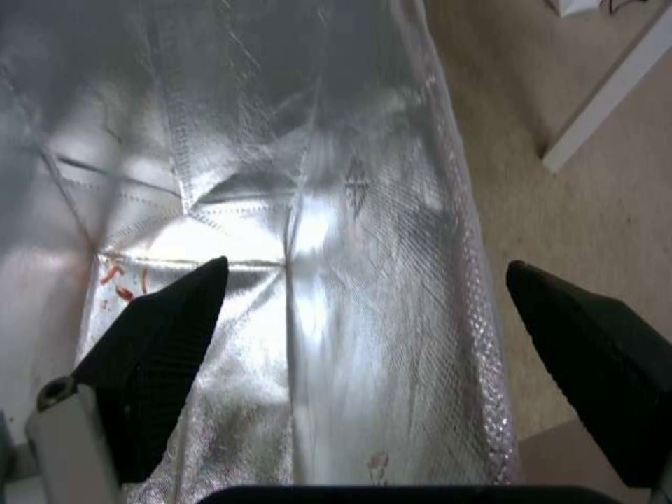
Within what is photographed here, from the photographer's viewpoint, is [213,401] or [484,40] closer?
[213,401]

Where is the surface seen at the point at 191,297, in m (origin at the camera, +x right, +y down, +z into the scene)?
(-0.039, 0.009, 0.091)

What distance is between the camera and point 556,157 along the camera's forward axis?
568mm

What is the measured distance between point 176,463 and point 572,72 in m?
0.90

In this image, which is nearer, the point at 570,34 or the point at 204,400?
the point at 204,400

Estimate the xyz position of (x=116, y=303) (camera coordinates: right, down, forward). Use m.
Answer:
(-0.202, 0.033, 0.306)

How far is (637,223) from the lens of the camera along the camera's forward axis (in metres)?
0.56

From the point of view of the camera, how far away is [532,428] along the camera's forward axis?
36.4 centimetres

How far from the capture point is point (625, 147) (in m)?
0.66

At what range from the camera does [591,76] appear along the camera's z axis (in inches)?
29.51

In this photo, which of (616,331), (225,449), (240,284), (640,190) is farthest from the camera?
(640,190)

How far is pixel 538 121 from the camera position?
629 millimetres

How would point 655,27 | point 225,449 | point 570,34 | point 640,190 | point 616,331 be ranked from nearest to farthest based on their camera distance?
point 616,331
point 225,449
point 655,27
point 640,190
point 570,34

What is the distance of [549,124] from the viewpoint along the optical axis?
63.5cm

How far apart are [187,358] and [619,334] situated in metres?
0.11

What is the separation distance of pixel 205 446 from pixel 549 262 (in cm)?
47.3

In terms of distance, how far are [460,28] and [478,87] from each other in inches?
5.27

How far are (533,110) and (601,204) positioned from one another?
0.18 metres

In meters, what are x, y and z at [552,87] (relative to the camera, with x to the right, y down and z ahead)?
(0.442, -0.260, 0.693)

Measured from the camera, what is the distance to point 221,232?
318 millimetres

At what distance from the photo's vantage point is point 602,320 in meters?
0.08

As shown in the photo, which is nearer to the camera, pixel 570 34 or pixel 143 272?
pixel 143 272

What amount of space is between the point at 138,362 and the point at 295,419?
0.26 meters
